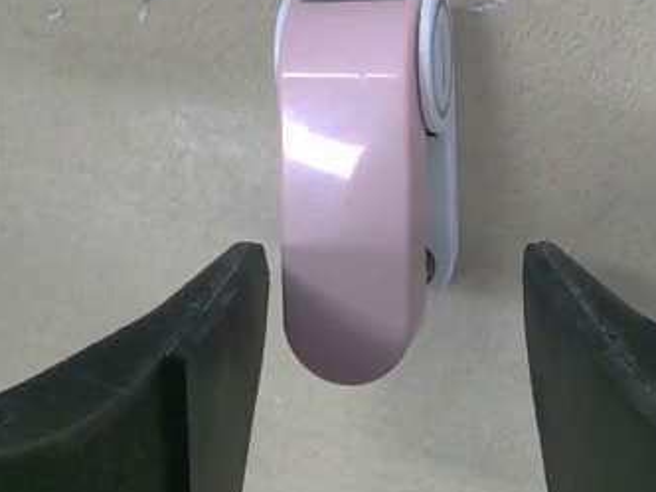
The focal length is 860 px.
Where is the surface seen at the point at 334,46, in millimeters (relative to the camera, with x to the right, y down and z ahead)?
(1, -31, 134)

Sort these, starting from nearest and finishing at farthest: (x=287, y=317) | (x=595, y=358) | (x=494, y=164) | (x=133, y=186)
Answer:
(x=595, y=358)
(x=287, y=317)
(x=494, y=164)
(x=133, y=186)

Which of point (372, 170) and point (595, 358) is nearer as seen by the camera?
point (595, 358)

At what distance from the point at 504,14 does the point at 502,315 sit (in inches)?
2.44

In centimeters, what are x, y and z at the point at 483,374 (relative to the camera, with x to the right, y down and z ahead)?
(3.3, 2.7, 18.5)

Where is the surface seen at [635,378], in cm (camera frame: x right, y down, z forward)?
(3.1, 1.3, 8.6)

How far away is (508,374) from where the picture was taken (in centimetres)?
18.3

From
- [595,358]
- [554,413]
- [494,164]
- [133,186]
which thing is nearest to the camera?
[595,358]

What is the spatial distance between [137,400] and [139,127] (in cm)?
11.1

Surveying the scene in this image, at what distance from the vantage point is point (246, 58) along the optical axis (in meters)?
0.173

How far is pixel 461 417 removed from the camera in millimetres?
190

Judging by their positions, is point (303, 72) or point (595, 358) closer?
point (595, 358)

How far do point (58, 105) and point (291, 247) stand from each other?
76 mm

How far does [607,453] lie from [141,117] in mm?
128

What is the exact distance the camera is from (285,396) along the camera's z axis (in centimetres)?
20.1

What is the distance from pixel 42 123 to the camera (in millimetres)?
191

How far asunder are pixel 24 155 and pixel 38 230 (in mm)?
18

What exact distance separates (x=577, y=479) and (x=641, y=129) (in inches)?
3.11

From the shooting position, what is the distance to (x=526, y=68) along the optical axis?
158 mm

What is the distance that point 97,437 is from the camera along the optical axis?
0.233 feet

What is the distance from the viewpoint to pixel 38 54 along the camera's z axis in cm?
18.5

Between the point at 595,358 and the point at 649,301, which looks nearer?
the point at 595,358

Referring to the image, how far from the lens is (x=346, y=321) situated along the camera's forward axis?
143mm
